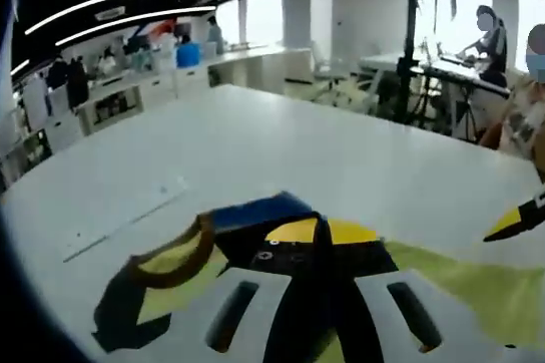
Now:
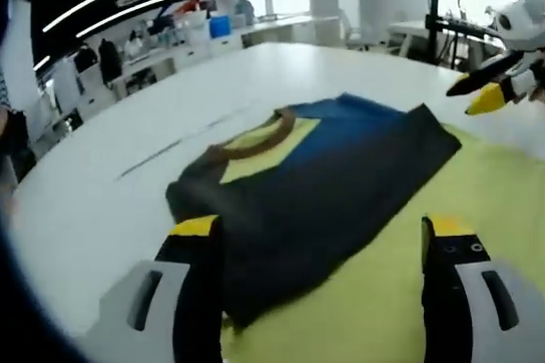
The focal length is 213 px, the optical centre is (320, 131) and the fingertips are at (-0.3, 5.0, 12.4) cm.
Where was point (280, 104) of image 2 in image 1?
[209, 203]
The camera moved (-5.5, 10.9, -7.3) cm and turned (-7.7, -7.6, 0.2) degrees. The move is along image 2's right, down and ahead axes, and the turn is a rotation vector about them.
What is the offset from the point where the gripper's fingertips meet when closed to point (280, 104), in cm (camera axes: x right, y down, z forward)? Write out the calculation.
Match in image 1: (209, 203)
Lens distortion: too large to triangulate
Estimated depth ≈ 36.0 cm
Right of the camera ≈ -7.0 cm
Down from the camera ≈ -4.5 cm
Offset = (right, down, depth) - fingertips = (-7.0, -4.5, 36.0) - (-0.3, 5.0, 12.4) = (-6.7, -9.5, 23.6) cm
Would the fingertips close on that exact spot? no
